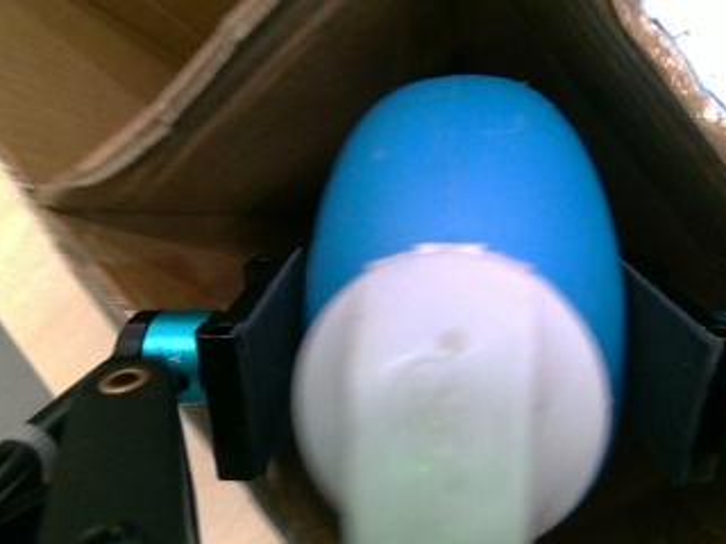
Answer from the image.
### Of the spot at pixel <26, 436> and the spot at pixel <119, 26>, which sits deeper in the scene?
spot at pixel <119, 26>

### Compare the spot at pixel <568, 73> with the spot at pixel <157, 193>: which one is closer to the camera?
spot at pixel <568, 73>

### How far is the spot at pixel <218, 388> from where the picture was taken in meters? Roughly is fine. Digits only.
0.07

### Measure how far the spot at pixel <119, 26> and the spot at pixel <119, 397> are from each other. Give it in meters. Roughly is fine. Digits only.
0.17

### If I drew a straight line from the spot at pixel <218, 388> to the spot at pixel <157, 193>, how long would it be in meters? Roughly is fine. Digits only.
0.06

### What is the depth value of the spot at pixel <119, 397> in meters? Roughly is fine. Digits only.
0.07

